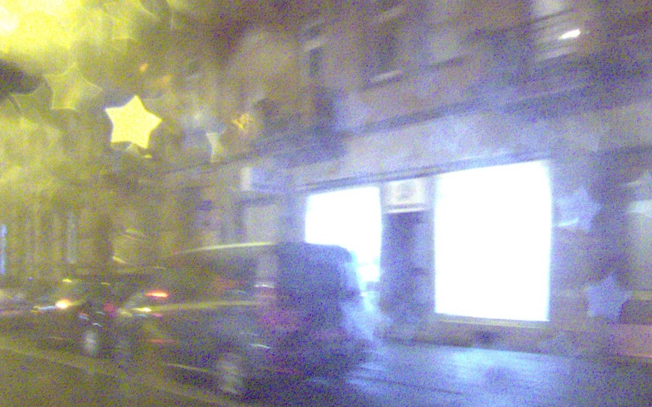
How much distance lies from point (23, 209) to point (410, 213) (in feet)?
73.8

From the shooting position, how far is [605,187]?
844cm

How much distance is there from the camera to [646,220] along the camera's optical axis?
8062 millimetres

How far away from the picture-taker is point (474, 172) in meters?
10.0

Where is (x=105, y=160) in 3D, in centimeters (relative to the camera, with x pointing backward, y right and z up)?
(-1940, -674, 125)

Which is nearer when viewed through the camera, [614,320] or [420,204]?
[614,320]

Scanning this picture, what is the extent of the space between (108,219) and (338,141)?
12.4 m

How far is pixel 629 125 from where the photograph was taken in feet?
26.3

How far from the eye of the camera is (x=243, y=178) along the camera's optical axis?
1316cm

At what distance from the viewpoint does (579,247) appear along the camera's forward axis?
8412 mm

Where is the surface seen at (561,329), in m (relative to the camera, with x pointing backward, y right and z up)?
(-8.50, 3.61, -1.86)

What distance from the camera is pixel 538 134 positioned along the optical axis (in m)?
9.14

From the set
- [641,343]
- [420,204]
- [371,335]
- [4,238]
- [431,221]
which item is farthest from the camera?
[4,238]

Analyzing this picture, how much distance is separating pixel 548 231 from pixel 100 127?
1824cm

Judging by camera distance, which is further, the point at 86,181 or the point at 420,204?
the point at 86,181

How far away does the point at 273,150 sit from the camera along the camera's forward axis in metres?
13.5

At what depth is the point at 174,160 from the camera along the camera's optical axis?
1812cm

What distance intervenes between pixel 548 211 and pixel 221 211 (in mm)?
8715

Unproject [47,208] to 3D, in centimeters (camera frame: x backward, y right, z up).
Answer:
(-2592, -1132, -30)

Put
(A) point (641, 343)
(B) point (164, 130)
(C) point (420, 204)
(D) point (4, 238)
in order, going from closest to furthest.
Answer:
(A) point (641, 343)
(C) point (420, 204)
(B) point (164, 130)
(D) point (4, 238)

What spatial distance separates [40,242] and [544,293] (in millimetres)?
23322

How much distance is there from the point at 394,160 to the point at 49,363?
23.1ft

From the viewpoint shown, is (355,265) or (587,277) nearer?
(355,265)
